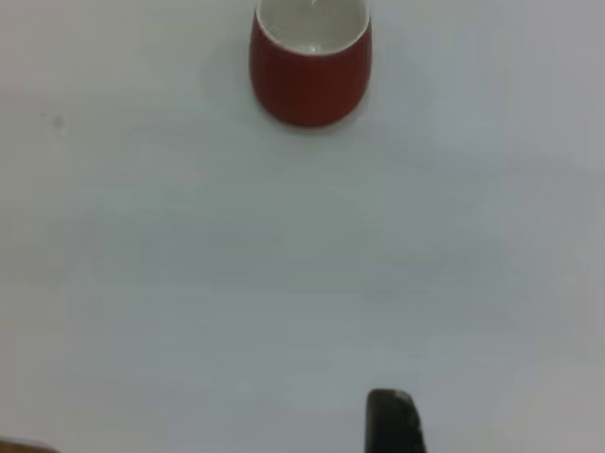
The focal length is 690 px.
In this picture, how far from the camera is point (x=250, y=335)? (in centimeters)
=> It's 44.4 centimeters away.
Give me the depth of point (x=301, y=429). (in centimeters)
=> It's roughly 41.9 centimeters from the lens.
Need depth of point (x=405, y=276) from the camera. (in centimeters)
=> Roughly 46.7 centimeters from the viewpoint.
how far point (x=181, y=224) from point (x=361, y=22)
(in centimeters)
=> approx 18.3 centimeters
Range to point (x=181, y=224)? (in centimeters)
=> It's roughly 47.8 centimeters from the lens.
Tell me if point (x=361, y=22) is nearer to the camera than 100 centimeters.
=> yes
